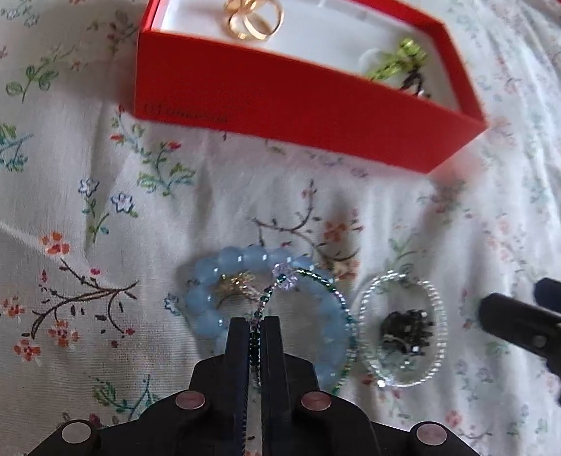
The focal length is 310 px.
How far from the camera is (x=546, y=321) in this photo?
0.119 m

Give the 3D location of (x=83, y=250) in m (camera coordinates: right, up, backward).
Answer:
(-0.080, -0.009, -0.132)

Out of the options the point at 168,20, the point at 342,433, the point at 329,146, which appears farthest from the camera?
the point at 329,146

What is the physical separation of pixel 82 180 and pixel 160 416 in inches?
4.42

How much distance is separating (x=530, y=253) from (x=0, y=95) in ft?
1.171

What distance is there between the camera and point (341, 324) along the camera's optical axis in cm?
16.3

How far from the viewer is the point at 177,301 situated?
143 mm

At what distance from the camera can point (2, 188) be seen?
0.124 m

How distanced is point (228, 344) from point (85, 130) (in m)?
0.118

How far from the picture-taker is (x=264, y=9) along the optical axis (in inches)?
6.71

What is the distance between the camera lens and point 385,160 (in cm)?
20.3

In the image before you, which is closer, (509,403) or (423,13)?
(509,403)

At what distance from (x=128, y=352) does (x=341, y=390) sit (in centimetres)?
9.4

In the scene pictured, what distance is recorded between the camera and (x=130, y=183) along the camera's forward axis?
148mm

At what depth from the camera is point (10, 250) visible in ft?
0.388

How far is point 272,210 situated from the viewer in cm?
17.0

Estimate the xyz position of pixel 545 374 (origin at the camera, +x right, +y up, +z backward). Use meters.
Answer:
(0.194, -0.105, -0.195)

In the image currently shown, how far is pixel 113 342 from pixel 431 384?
157mm

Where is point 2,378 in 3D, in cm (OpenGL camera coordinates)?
(-10.8, -5.9, -10.2)

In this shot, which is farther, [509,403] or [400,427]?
[509,403]

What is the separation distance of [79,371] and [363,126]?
170mm

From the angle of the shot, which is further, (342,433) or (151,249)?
(151,249)

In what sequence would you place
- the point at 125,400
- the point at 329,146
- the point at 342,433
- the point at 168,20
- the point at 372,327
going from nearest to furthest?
the point at 342,433 → the point at 125,400 → the point at 168,20 → the point at 372,327 → the point at 329,146
